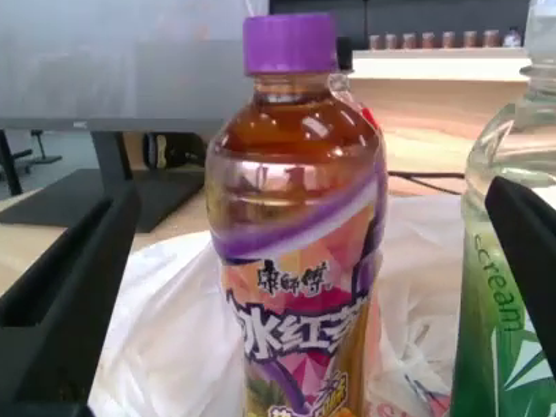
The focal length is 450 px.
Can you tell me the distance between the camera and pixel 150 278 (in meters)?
0.26

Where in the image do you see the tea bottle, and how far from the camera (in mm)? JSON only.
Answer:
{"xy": [292, 251], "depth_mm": 131}

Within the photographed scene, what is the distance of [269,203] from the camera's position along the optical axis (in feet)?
0.42

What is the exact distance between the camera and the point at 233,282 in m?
0.15

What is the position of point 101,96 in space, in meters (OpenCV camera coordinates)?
(-0.206, -0.131, 0.529)

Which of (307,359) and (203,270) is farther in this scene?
(203,270)

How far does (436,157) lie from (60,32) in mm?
446

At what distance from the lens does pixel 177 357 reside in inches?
10.19

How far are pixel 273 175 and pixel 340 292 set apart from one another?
1.68 inches

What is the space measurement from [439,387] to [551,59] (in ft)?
0.63

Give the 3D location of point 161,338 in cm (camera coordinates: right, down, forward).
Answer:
(-6.6, 7.4, 25.6)

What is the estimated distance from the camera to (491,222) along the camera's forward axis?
126mm

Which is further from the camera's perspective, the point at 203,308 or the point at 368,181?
the point at 203,308

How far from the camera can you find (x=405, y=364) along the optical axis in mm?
265

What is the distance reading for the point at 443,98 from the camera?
44.0cm

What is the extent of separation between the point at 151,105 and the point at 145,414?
0.38m

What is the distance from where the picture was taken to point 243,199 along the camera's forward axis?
132 mm

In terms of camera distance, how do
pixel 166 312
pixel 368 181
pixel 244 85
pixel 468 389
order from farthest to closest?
pixel 244 85, pixel 166 312, pixel 468 389, pixel 368 181
